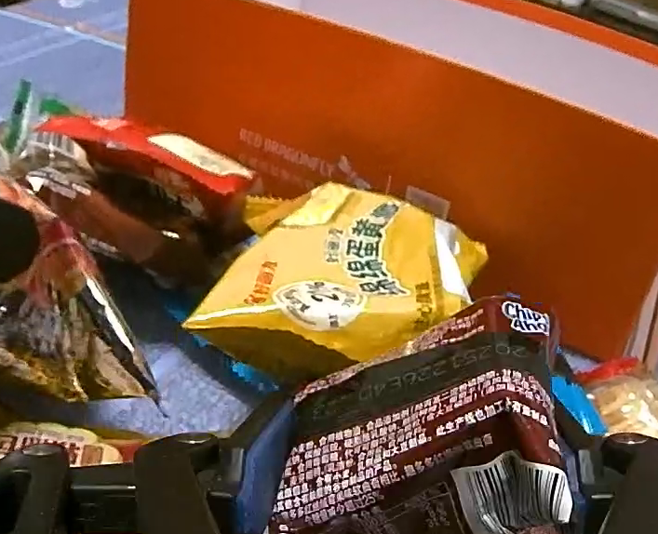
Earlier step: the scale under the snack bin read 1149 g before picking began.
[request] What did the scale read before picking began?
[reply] 1149 g
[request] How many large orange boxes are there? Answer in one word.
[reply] One
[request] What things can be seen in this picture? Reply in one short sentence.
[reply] Several packaged snacks lie on a blue surface beside an orange box, with black gripper parts at the bottom edge.
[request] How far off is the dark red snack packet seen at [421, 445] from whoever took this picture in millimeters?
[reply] Roughly 106 millimeters.
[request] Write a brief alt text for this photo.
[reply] Gripper's view of assorted snack packets by a box
